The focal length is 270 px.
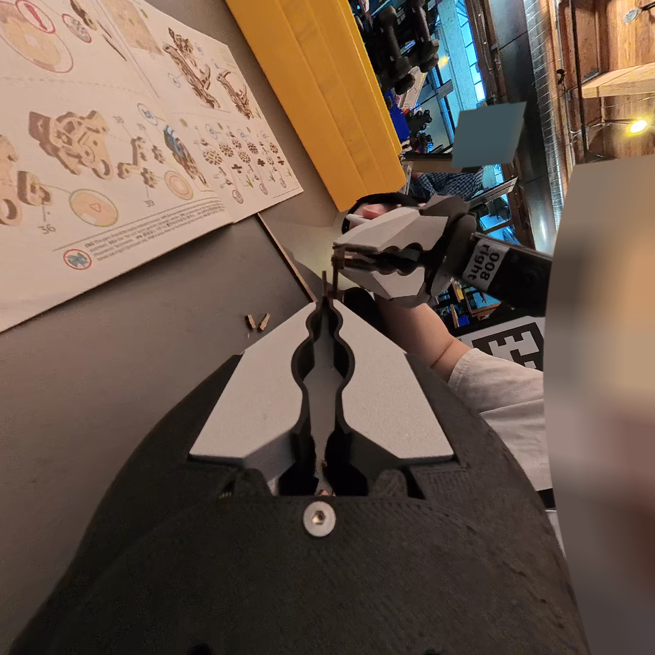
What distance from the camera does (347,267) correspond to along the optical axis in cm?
16.3

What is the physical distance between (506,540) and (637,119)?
240.84 inches

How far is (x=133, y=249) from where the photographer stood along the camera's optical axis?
0.118m

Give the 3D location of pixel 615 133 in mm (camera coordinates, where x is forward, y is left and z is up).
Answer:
(4085, -4283, 2883)

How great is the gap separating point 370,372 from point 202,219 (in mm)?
126

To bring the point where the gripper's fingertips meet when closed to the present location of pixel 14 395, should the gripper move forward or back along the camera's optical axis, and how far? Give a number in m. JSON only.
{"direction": "back", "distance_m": 0.070}

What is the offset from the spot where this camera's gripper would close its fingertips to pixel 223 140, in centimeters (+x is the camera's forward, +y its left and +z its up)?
(5.5, 7.8, 12.7)

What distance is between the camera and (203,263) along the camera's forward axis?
16.1 centimetres

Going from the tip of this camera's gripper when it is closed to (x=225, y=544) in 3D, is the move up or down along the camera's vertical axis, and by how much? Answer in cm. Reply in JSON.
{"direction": "down", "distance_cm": 5.2}

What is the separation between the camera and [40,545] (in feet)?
0.259

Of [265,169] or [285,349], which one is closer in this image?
[285,349]

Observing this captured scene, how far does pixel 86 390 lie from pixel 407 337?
37.7 centimetres

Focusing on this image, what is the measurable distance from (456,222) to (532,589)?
223 millimetres

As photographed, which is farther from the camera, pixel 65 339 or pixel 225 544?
pixel 65 339

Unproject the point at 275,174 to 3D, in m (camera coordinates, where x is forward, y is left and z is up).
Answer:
(0.271, 0.052, 0.151)

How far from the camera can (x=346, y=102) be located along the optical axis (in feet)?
1.040

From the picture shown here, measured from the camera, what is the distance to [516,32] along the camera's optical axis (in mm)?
4223

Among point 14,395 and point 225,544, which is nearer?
point 225,544

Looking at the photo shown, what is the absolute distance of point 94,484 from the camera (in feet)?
0.304

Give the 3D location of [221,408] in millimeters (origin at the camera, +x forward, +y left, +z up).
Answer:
(77, 29, -23)

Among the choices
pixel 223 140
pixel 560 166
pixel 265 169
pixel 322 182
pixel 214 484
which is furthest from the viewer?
pixel 560 166

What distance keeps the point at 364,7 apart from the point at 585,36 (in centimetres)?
310.4

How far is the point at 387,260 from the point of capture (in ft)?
0.683

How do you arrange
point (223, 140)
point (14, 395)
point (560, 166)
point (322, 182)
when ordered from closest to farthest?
point (14, 395) → point (223, 140) → point (322, 182) → point (560, 166)

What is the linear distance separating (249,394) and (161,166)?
0.129m

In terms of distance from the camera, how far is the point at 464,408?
0.076 meters

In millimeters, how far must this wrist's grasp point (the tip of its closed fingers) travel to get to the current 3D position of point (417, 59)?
1041
